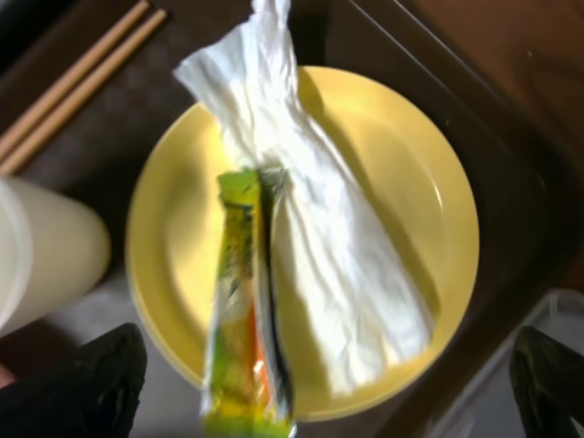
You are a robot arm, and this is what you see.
**Question:** If only the left half of the picture were blacked out, would the yellow plate at pixel (x=392, y=144) be mostly blacked out too?
**Answer:** no

**Question:** A crop window starts centred on the image; to move it farther from the cup at pixel (x=22, y=237), should it slide right or left?
**Answer:** right

